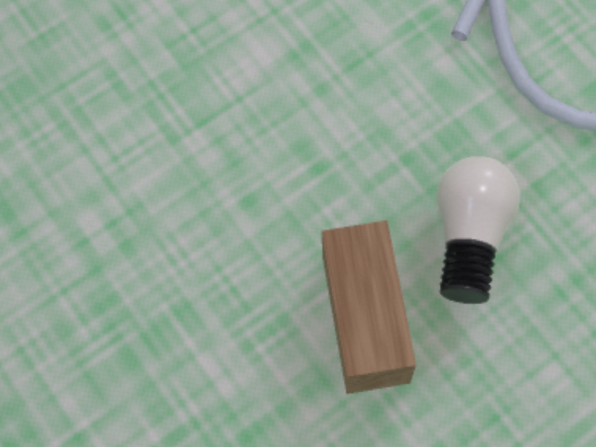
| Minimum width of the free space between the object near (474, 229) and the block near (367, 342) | 0.4 inches |
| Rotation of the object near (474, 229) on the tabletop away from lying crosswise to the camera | 79 degrees |
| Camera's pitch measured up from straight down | 20 degrees |
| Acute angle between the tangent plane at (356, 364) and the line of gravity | 90 degrees |
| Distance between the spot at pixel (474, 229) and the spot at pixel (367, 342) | 1.7 inches |
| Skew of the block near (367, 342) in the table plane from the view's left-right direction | 81 degrees |
